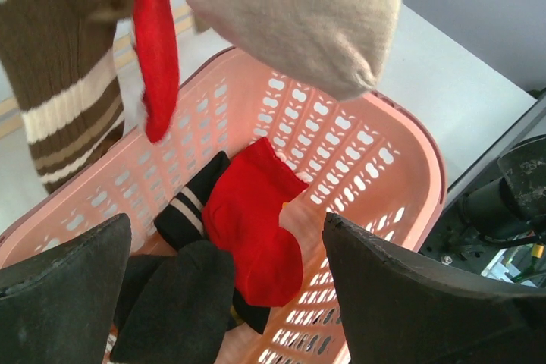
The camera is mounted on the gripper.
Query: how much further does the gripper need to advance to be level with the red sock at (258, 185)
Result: 14.5 cm
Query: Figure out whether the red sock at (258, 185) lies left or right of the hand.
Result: right
